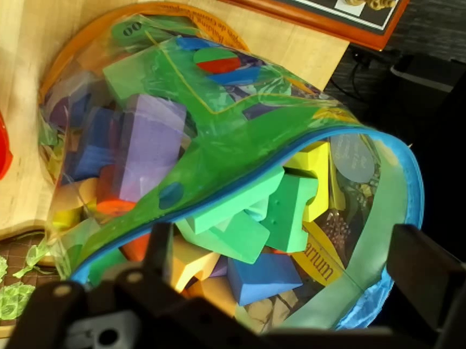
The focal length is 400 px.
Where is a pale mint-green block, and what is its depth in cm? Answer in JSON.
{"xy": [265, 186], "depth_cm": 29.8}
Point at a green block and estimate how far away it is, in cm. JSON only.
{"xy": [296, 190], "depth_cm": 39.3}
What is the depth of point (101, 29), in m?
0.396
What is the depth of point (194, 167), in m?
0.231
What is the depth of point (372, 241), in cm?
40.0
